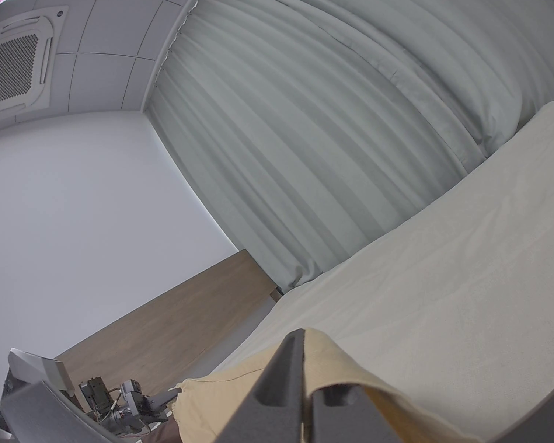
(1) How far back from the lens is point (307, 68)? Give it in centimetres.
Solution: about 88.5 cm
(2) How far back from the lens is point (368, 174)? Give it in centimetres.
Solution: about 88.4 cm
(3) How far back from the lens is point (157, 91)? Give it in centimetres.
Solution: about 165.3 cm
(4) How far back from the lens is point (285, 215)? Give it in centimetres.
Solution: about 122.0 cm
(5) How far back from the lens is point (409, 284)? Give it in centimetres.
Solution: about 35.0 cm
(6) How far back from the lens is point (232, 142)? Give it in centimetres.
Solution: about 130.1 cm
